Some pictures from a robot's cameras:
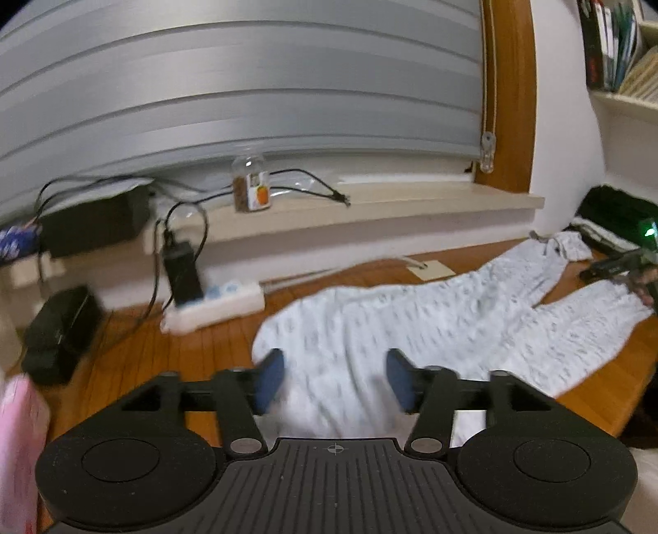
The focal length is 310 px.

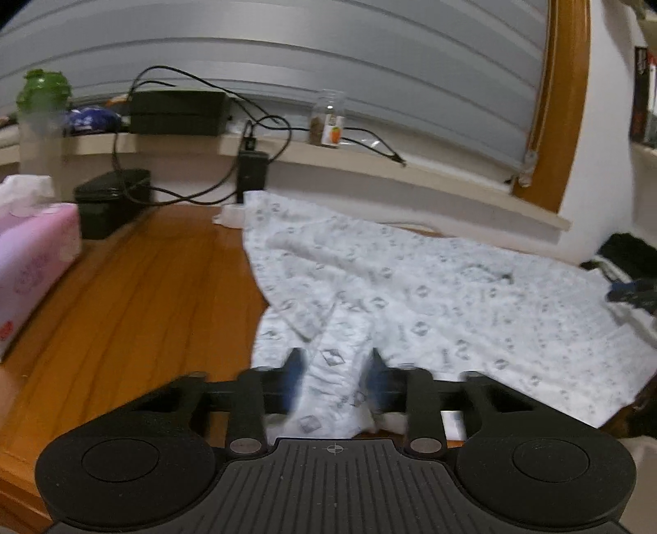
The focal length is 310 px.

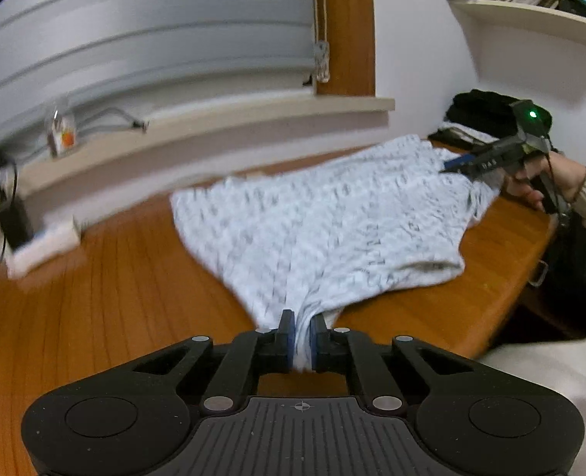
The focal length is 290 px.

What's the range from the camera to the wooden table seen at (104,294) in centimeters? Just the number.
22.0
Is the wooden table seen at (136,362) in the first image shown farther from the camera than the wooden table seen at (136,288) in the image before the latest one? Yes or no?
Yes.
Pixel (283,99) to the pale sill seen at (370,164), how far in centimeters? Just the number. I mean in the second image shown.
18.2
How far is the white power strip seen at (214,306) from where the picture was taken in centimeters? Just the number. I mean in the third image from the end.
34.1
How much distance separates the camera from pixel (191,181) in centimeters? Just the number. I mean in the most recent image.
44.1
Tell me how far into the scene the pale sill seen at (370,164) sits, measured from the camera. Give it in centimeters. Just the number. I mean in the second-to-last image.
42.3
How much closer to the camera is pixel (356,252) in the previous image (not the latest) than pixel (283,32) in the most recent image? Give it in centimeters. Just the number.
13.7
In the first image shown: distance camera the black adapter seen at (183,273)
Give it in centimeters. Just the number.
31.4
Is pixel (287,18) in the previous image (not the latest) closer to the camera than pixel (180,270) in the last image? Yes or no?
No.
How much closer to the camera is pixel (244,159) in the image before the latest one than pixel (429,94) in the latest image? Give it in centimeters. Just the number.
31.0
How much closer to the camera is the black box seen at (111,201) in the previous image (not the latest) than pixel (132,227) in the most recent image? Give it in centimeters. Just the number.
6.0
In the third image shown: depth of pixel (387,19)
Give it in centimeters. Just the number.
48.3
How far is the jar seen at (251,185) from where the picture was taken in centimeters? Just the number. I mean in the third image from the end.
35.1
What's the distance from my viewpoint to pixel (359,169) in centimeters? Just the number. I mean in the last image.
40.1
